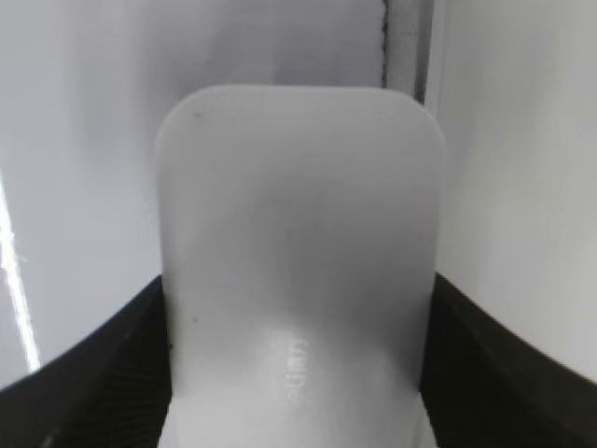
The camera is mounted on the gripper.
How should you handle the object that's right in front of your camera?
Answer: Grip it gently by its two long sides and keep it steady, as its surface looks smooth and might slip.
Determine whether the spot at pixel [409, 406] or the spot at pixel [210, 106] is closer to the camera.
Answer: The spot at pixel [210, 106].
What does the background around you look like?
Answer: Plain, blurry pale grey surfaces
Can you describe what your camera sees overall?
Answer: A smooth, light grey object with rounded corners fills the middle of the view, with some small, faint lettering on its face. Dark, blurry shapes, probably my gripper's fingers, show on both sides of it near the bottom. Behind it are out-of-focus pale grey surfaces, with a darker vertical strip near the top.
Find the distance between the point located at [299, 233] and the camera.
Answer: 3.9 in.
